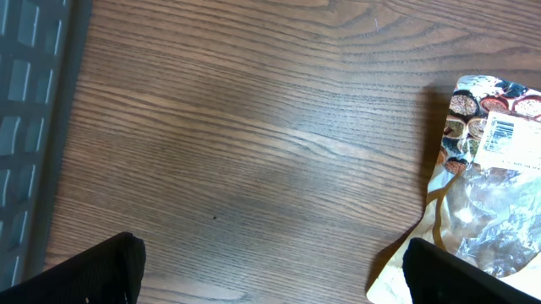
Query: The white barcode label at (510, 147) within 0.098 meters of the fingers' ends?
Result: Nope.
